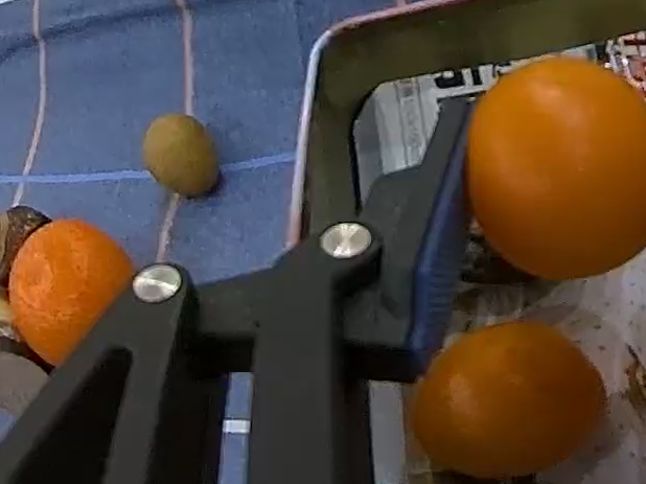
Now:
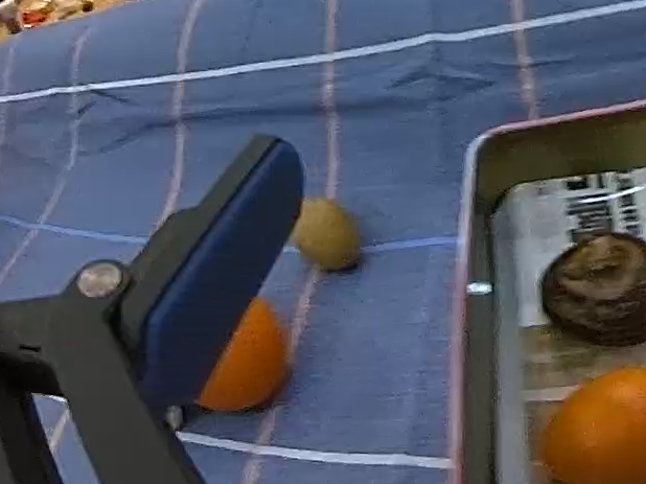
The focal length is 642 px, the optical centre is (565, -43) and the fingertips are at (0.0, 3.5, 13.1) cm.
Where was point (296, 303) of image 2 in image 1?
[157, 241]
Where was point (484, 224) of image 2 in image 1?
[344, 133]
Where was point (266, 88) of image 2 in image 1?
out of view
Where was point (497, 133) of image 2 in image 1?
[345, 26]
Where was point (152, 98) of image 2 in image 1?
[13, 17]
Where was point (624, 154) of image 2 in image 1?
[503, 43]
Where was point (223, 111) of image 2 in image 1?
[79, 22]
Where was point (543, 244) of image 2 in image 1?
[412, 153]
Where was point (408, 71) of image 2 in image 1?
out of view
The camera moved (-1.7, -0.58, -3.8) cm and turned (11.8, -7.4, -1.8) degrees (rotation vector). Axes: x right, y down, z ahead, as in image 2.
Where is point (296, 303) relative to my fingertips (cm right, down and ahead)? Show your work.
Same point in image 1: (157, 241)
Lens distortion: too large to triangulate
Depth ≈ 19.5 cm
Right of the camera ≈ -9.9 cm
Down from the camera ≈ 12.7 cm
From the fingertips = (right, down, depth) − fingertips = (-9.9, 12.7, 19.5) − (0.0, 3.5, 13.1) = (-9.9, 9.2, 6.4) cm
Between the fingers? no
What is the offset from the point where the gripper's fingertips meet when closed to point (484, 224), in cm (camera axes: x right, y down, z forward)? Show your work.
Same point in image 1: (344, 133)
Lens distortion: too large to triangulate
Depth ≈ 19.5 cm
Right of the camera ≈ -2.6 cm
Down from the camera ≈ 8.7 cm
From the fingertips = (right, down, depth) − fingertips = (-2.6, 8.7, 19.5) − (0.0, 3.5, 13.1) = (-2.6, 5.2, 6.4) cm
Between the fingers? no
